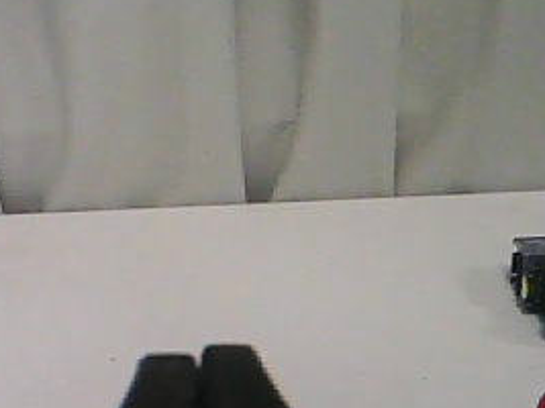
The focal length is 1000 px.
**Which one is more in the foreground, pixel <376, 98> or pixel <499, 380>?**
pixel <499, 380>

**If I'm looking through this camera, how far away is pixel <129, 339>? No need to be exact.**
599 millimetres

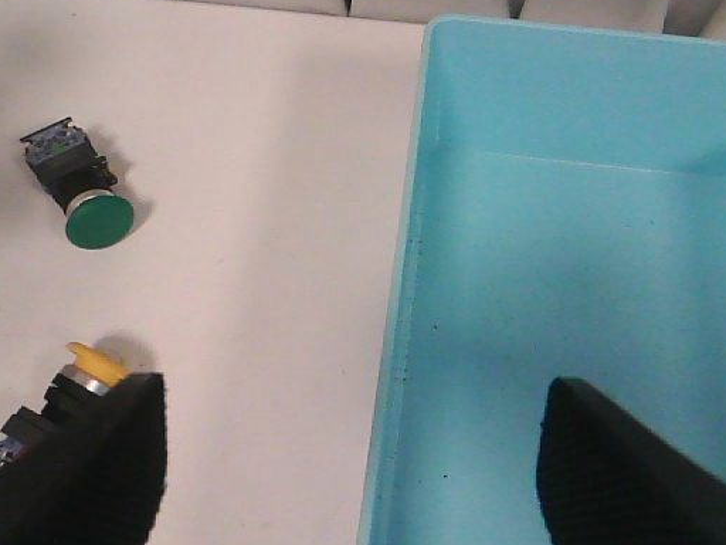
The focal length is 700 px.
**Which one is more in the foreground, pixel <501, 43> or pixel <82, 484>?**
pixel <82, 484>

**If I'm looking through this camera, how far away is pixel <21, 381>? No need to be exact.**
371 millimetres

